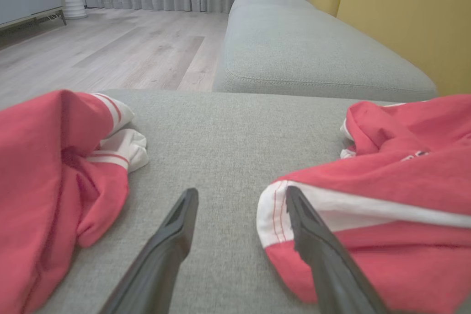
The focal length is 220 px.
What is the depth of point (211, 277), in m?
0.135
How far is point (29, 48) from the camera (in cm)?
162.8
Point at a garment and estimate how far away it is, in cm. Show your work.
Location: (38, 189)
Opposite edges: (48, 94), (48, 297)
Apparent size = 297 - 94 = 203 px
True size ~ 11.8 cm
Distance = focal length * true size / apparent size = 220 * 11.8 / 203 = 12.8 cm
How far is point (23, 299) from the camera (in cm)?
10.9
